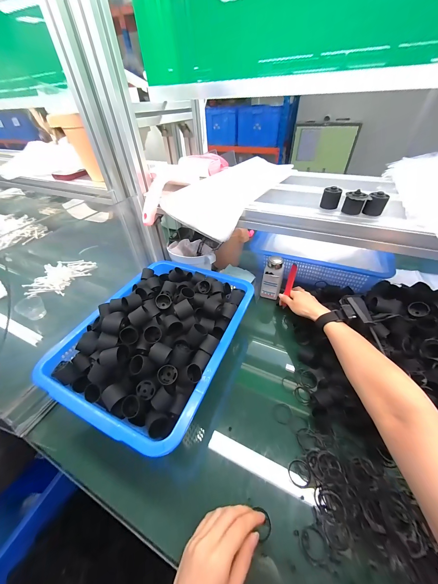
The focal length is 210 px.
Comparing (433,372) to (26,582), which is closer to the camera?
(433,372)

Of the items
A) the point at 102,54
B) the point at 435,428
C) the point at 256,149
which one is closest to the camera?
the point at 435,428

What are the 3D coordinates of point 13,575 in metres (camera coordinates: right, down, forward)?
(-0.547, 0.755, 0.556)

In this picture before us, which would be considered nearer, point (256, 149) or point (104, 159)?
point (104, 159)

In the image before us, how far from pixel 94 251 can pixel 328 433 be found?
4.775 ft

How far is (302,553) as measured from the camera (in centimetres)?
28.2

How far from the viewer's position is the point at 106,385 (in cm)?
34.0

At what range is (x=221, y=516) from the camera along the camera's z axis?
259 millimetres

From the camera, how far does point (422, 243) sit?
318 mm

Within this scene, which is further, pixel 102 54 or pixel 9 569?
pixel 9 569

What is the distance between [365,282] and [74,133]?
33.11 inches

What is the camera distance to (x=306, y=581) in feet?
0.873

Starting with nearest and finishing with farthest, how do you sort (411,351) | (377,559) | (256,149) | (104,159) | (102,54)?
(377,559) → (102,54) → (411,351) → (104,159) → (256,149)

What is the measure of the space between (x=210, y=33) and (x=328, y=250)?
2.090 feet

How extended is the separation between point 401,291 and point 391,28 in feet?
1.827

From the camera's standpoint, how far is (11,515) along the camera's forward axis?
2.811 feet

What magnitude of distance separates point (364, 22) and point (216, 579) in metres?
0.989

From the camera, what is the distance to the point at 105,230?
1261 millimetres

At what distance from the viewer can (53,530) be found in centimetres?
60.6

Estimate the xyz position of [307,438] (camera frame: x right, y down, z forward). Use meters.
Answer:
(0.160, 0.264, 0.378)

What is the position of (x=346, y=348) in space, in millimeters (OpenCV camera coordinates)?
(226, 99, 369)

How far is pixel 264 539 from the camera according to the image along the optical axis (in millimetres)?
294

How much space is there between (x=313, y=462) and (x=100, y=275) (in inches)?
56.70
